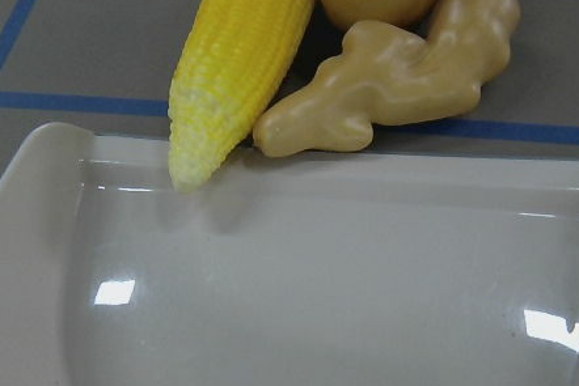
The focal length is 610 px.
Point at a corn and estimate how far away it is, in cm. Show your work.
Location: (257, 5)
Edge pixels: (185, 45), (279, 83)
Size in pixels = √((279 − 185)² + (83 − 45)²) = 101 px
Physical size ≈ 4.1 cm
Depth = focal length × physical size ÷ size in pixels = 610 × 4.1 ÷ 101 = 24.8 cm
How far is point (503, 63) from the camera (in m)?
0.263
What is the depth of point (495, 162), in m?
0.251
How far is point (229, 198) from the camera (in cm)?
25.6
